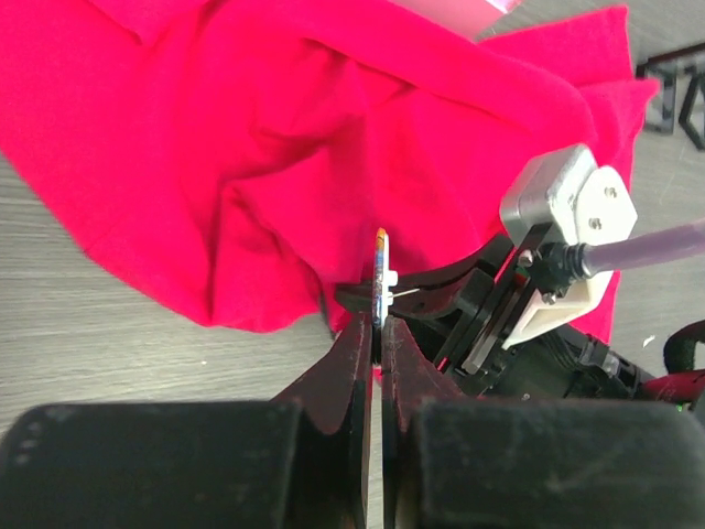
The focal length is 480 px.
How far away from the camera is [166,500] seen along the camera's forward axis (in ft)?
0.10

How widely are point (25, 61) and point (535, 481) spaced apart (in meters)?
0.29

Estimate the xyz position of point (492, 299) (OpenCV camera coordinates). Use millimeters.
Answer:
(62, 15, 205)

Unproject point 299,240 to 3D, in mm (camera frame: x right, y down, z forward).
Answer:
(-31, -14, 285)

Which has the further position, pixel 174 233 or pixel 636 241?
pixel 174 233

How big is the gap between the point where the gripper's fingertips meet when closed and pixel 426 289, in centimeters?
11.2

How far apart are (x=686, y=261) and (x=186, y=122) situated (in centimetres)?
62.1

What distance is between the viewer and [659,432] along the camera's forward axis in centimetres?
3.2

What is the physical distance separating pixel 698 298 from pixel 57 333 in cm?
71.9

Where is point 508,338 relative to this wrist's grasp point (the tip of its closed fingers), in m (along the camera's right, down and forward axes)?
(0.060, 0.013, 0.049)

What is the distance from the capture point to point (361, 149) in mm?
299

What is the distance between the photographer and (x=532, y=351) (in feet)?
0.72

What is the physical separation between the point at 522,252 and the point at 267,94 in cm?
18.9

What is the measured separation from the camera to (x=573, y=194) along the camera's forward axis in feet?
0.54

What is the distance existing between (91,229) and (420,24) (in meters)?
0.23

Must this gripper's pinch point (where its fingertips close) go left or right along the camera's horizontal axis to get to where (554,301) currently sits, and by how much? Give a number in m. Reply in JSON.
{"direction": "right", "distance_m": 0.070}

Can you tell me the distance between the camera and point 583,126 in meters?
0.40

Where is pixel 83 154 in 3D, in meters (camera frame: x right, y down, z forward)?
(-0.136, -0.055, 0.248)

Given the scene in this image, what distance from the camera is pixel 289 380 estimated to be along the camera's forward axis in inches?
12.59

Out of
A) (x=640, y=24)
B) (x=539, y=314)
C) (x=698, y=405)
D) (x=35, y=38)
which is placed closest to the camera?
(x=698, y=405)

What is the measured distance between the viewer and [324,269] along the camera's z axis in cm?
29.8

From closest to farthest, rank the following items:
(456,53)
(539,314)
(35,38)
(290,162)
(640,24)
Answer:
(539,314), (35,38), (290,162), (456,53), (640,24)

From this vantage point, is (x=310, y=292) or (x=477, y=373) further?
(x=310, y=292)

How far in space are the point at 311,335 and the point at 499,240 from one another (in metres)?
0.15

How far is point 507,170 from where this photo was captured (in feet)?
1.32

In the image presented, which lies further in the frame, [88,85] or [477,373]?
[88,85]

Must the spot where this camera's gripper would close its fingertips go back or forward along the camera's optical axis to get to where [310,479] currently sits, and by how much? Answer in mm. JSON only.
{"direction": "back", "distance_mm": 107}
